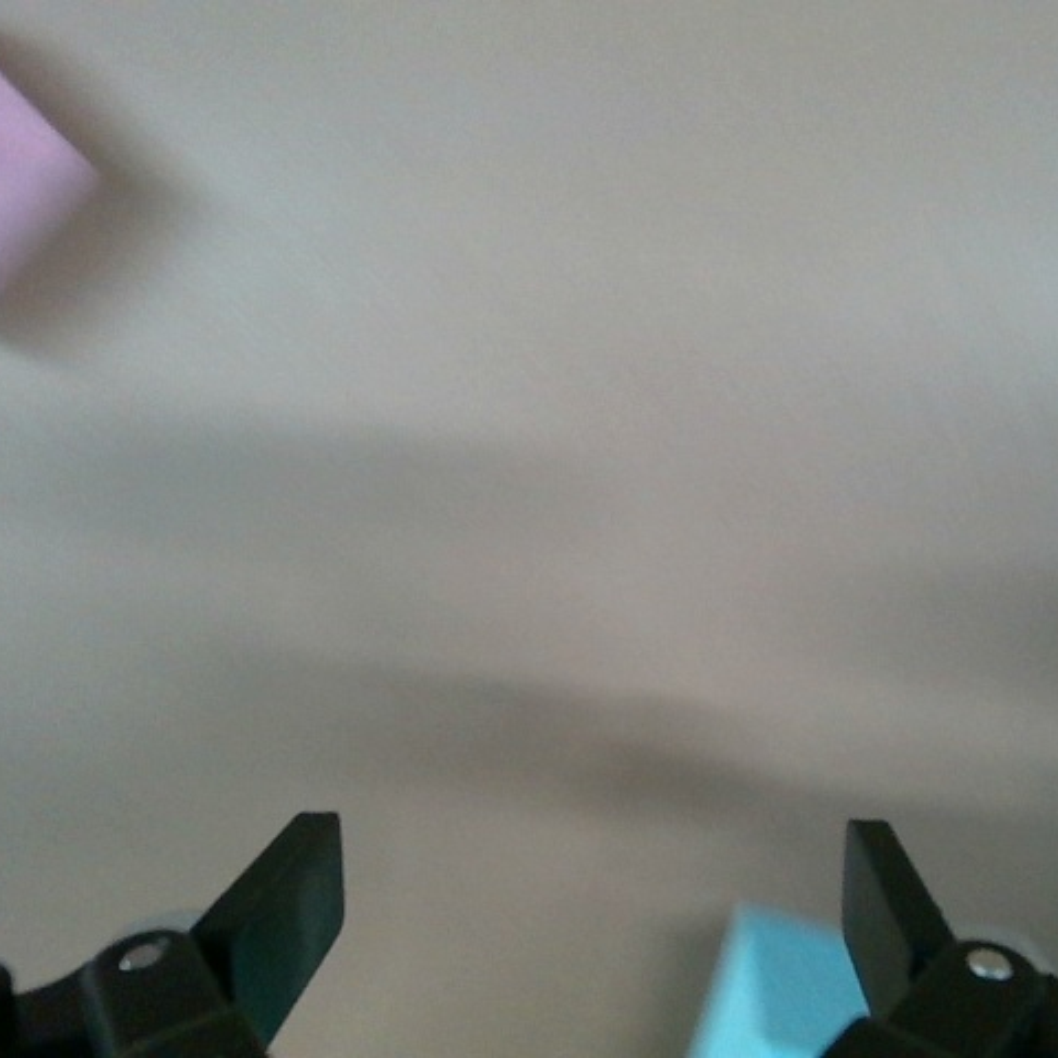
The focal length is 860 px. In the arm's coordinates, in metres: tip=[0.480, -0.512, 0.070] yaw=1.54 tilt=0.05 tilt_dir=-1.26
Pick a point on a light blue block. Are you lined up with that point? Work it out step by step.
Light blue block: pixel (785, 992)
Spot straight below the gripper: (626, 730)
Error right in the picture ~ 0.042 m
Error up in the picture ~ -0.059 m
Picture right, in the arm's axes = (cos(yaw), sin(yaw)) = (cos(1.54), sin(1.54)) = (0.031, 1.000)
Picture up, in the arm's axes = (-sin(yaw), cos(yaw)) = (-1.000, 0.031)
Move = error right * picture right + error up * picture up = 0.042 * (0.031, 1.000) + (-0.059) * (-1.000, 0.031) = (0.060, 0.040) m
Target = tip + move = (0.480, -0.512) + (0.060, 0.040) = (0.540, -0.472) m
Distance to move = sqrt(0.060**2 + 0.040**2) = 0.072 m
Lined up (within 0.02 m)? 0.072 >= 0.02, so no
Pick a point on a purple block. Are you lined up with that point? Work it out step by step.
Purple block: pixel (12, 177)
Spot straight below the gripper: (626, 730)
Error right in the picture ~ -0.154 m
Error up in the picture ~ 0.153 m
Picture right, in the arm's axes = (cos(yaw), sin(yaw)) = (cos(1.54), sin(1.54)) = (0.031, 1.000)
Picture up, in the arm's axes = (-sin(yaw), cos(yaw)) = (-1.000, 0.031)
Move = error right * picture right + error up * picture up = -0.154 * (0.031, 1.000) + 0.153 * (-1.000, 0.031) = (-0.158, -0.149) m
Target = tip + move = (0.480, -0.512) + (-0.158, -0.149) = (0.322, -0.661) m
Distance to move = sqrt((-0.158)**2 + (-0.149)**2) = 0.217 m
Lined up (within 0.02 m)? 0.217 >= 0.02, so no
